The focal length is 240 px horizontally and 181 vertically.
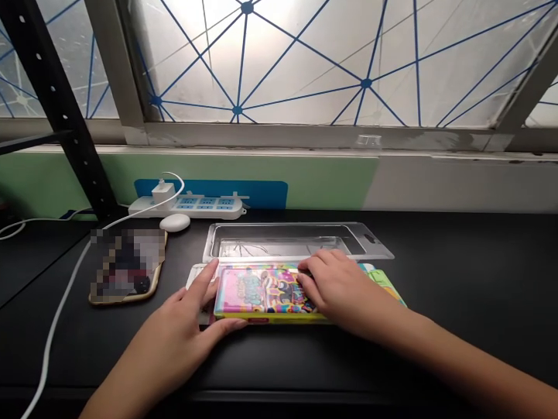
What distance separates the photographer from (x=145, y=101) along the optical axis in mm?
456

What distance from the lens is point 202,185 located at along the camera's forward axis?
54.3 centimetres

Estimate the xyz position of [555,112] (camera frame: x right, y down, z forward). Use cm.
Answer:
(65.5, -31.1, 62.2)

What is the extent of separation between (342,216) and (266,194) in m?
0.193

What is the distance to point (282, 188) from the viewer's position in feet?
1.843

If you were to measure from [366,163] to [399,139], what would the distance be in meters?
0.127

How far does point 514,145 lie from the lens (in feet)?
2.007

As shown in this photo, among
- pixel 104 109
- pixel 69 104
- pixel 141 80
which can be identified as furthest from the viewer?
pixel 104 109

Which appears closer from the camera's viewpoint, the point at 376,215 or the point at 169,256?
the point at 169,256

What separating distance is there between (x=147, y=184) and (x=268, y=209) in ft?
0.976

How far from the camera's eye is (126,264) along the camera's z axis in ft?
2.188

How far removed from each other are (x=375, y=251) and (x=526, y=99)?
21.44 inches

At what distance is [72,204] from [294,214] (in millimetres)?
552

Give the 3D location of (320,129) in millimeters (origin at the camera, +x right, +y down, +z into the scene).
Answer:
(93, -242, 538)

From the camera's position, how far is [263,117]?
19.92 inches

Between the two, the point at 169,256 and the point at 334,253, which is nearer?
the point at 334,253

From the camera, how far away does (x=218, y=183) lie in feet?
1.787

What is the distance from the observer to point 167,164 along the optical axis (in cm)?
49.9

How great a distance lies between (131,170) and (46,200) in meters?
0.267

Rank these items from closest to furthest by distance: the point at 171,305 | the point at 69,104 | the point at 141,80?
the point at 171,305 < the point at 69,104 < the point at 141,80

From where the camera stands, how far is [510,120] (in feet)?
1.864

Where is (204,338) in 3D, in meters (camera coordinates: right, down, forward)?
(-0.077, 0.170, 0.263)

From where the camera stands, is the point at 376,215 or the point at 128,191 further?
the point at 376,215
